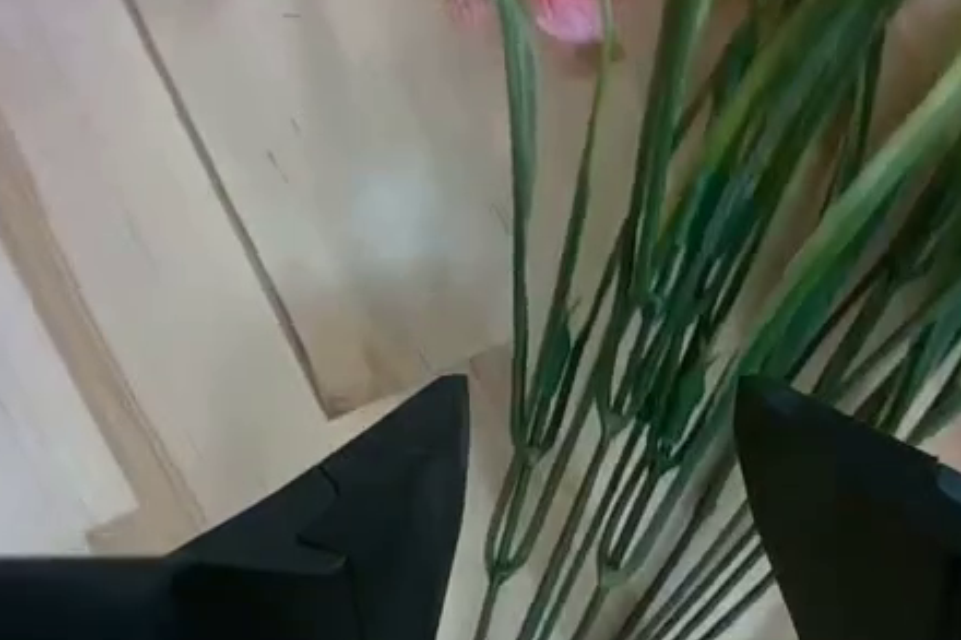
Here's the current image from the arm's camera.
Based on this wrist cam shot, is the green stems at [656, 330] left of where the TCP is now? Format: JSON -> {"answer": false}
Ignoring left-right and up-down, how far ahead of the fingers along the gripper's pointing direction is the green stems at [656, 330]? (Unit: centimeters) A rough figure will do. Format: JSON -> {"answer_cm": 4}
